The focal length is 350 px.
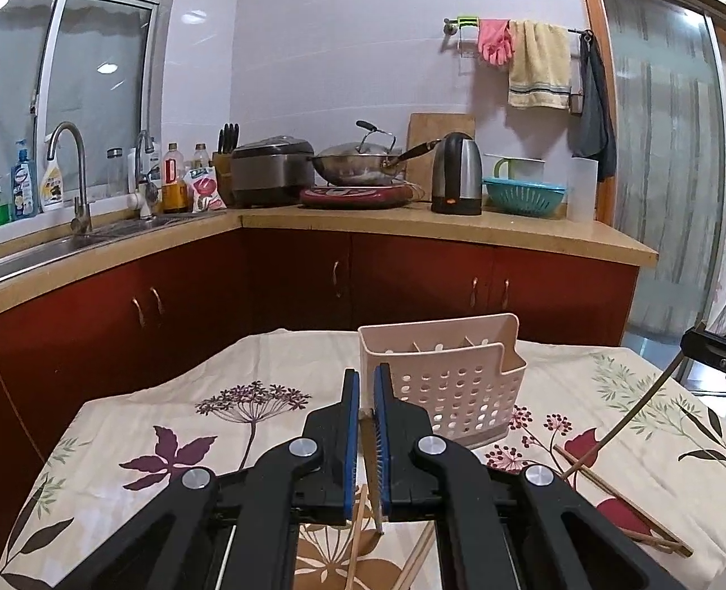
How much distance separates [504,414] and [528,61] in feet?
3.835

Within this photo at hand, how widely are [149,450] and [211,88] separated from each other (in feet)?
5.389

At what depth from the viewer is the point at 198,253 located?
84.1cm

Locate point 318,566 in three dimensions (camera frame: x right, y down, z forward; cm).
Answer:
(-3.9, 23.5, 23.0)

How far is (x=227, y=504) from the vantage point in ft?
0.186

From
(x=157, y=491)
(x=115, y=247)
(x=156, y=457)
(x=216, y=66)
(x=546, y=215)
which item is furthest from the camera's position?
(x=216, y=66)

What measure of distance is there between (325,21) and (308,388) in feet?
5.019

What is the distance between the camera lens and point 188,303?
32.33 inches

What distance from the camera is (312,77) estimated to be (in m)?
1.303

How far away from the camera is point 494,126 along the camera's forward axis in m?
1.117

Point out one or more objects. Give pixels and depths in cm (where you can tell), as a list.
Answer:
- sink (52, 247)
- teal colander (524, 195): 91.8 cm
- kettle (455, 174): 85.3 cm
- table (148, 438): 35.6 cm
- glass door (700, 168)
- chopstick (375, 483)

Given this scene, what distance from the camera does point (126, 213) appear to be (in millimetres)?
1060

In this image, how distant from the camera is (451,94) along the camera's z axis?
1135 mm

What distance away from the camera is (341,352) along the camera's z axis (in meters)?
0.617

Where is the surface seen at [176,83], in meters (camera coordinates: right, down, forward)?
(-0.828, -0.937, 1.156)

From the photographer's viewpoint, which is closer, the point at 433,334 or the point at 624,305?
the point at 433,334

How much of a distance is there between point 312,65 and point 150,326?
127.0 cm

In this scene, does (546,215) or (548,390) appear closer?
(548,390)
